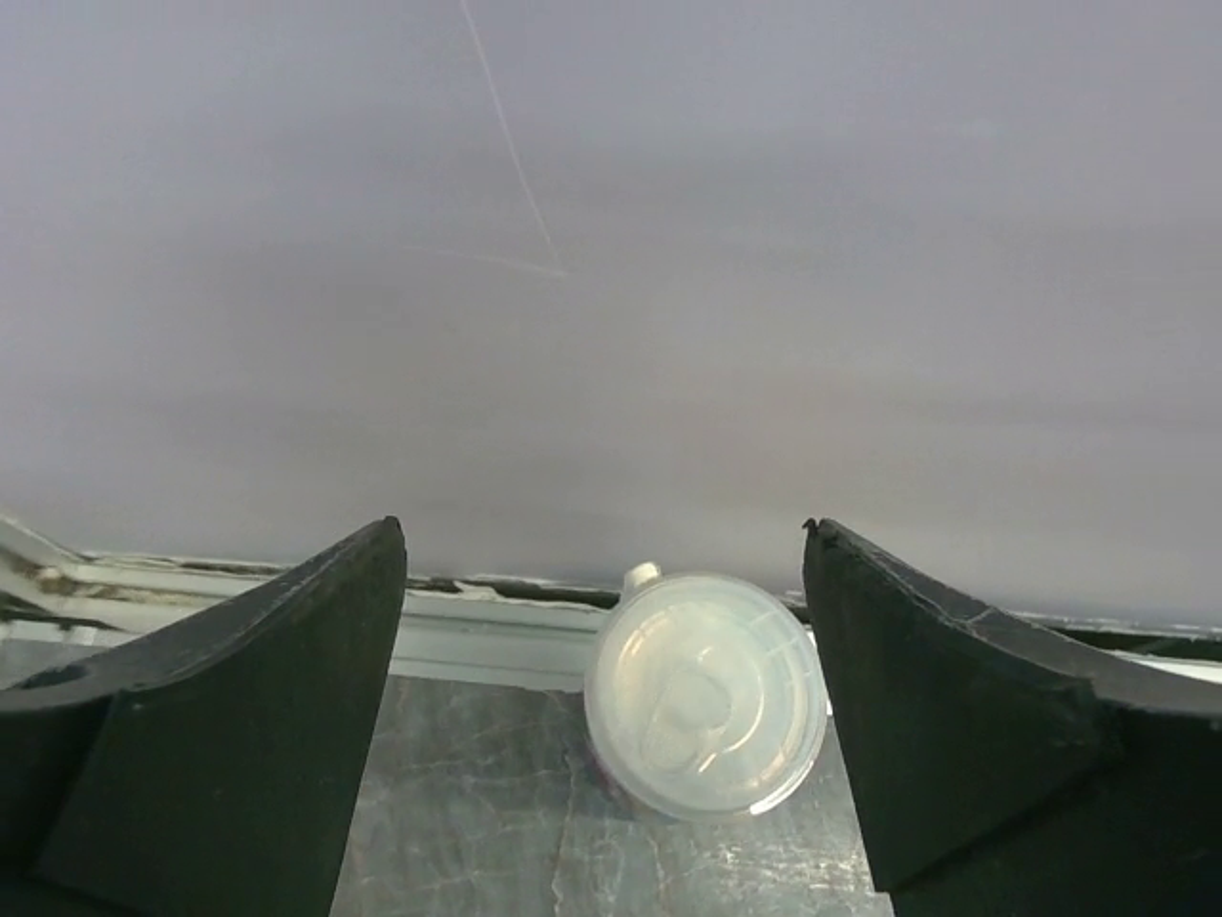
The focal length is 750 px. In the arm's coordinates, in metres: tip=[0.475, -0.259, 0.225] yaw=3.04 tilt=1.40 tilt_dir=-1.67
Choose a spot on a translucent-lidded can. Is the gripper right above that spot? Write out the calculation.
Translucent-lidded can: at (707, 696)
Spot straight below the gripper: (601, 634)
Offset right in the image ≈ 0.029 m
Offset up in the image ≈ -0.016 m
Image right, in the arm's axes = (cos(yaw), sin(yaw)) = (cos(3.04), sin(3.04)) = (-0.995, 0.101)
Image up, in the arm's axes = (-sin(yaw), cos(yaw)) = (-0.101, -0.995)
Move = offset right · image right + offset up · image up = 0.029 · (-0.995, 0.101) + (-0.016) · (-0.101, -0.995) = (-0.027, 0.019) m
Goal = tip + move = (0.475, -0.259) + (-0.027, 0.019) = (0.448, -0.240) m
Distance to move = √((-0.027)² + 0.019²) = 0.033 m
Lined up (within 0.02 m)? 0.033 ≥ 0.02, so no
